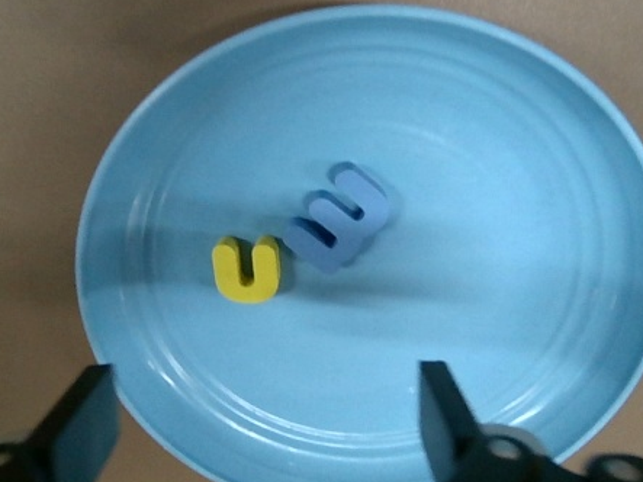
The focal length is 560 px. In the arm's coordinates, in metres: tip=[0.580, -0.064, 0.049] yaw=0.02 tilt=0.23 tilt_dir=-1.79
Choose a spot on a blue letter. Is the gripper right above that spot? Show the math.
Blue letter: pixel (340, 215)
Where the gripper would land: (281, 289)
Offset right in the picture ≈ 0.021 m
Offset up in the picture ≈ 0.031 m
Picture right, in the arm's axes = (cos(yaw), sin(yaw)) = (cos(0.02), sin(0.02)) = (1.000, 0.020)
Picture up, in the arm's axes = (-sin(yaw), cos(yaw)) = (-0.020, 1.000)
Move = offset right * picture right + offset up * picture up = 0.021 * (1.000, 0.020) + 0.031 * (-0.020, 1.000) = (0.020, 0.031) m
Target = tip + move = (0.580, -0.064) + (0.020, 0.031) = (0.600, -0.033) m
Length of the move = sqrt(0.020^2 + 0.031^2) = 0.037 m
Lined up (within 0.02 m)? 0.037 >= 0.02, so no
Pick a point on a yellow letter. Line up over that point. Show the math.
Yellow letter: pixel (247, 291)
Where the gripper would land: (281, 289)
Offset right in the picture ≈ -0.012 m
Offset up in the picture ≈ 0.002 m
Picture right, in the arm's axes = (cos(yaw), sin(yaw)) = (cos(0.02), sin(0.02)) = (1.000, 0.020)
Picture up, in the arm's axes = (-sin(yaw), cos(yaw)) = (-0.020, 1.000)
Move = offset right * picture right + offset up * picture up = -0.012 * (1.000, 0.020) + 0.002 * (-0.020, 1.000) = (-0.012, 0.002) m
Target = tip + move = (0.580, -0.064) + (-0.012, 0.002) = (0.568, -0.062) m
Length of the move = sqrt((-0.012)^2 + 0.002^2) = 0.012 m
Lined up before the move (within 0.02 m)? 0.012 < 0.02, so yes
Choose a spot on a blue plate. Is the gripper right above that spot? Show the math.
Blue plate: pixel (534, 183)
Where the gripper would land: (281, 289)
Offset right in the picture ≈ 0.086 m
Offset up in the picture ≈ 0.043 m
Picture right, in the arm's axes = (cos(yaw), sin(yaw)) = (cos(0.02), sin(0.02)) = (1.000, 0.020)
Picture up, in the arm's axes = (-sin(yaw), cos(yaw)) = (-0.020, 1.000)
Move = offset right * picture right + offset up * picture up = 0.086 * (1.000, 0.020) + 0.043 * (-0.020, 1.000) = (0.085, 0.045) m
Target = tip + move = (0.580, -0.064) + (0.085, 0.045) = (0.665, -0.019) m
Length of the move = sqrt(0.085^2 + 0.045^2) = 0.096 m
Lined up (within 0.02 m)? 0.096 >= 0.02, so no
